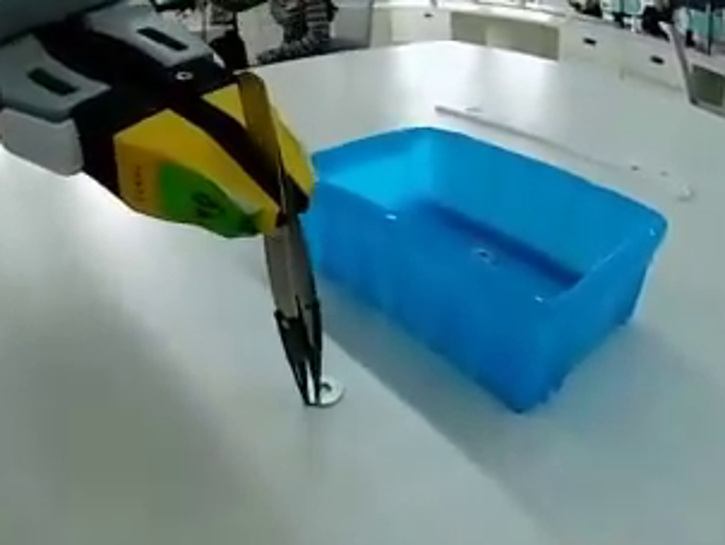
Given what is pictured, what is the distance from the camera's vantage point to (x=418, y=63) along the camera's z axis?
866mm

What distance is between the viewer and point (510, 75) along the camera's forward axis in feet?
2.596

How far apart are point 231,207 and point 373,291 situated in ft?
0.393

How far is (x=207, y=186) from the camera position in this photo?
128mm

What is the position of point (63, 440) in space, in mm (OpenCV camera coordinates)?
(-115, 65, 166)

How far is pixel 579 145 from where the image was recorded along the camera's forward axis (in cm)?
47.8

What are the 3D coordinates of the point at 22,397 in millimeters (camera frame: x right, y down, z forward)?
(-150, 54, 184)

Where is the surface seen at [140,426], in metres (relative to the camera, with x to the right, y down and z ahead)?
(-0.084, 0.059, 0.175)

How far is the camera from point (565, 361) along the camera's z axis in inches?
7.39

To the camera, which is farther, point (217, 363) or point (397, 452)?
point (217, 363)

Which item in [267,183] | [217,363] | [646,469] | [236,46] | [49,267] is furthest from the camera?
[236,46]

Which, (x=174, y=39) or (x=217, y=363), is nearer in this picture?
(x=174, y=39)

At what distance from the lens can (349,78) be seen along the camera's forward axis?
0.744 meters

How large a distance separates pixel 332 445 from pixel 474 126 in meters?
0.426

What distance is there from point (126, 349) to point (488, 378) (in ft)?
0.528

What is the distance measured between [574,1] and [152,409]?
5.537 m

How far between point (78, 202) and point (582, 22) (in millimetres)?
2746

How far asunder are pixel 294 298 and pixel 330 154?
0.140m

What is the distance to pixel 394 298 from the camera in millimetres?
228

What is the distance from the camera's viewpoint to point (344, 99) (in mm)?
614

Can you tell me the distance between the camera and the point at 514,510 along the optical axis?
0.150 m

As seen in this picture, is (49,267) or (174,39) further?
(49,267)

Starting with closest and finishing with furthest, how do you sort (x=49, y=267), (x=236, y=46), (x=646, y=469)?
(x=646, y=469) → (x=49, y=267) → (x=236, y=46)
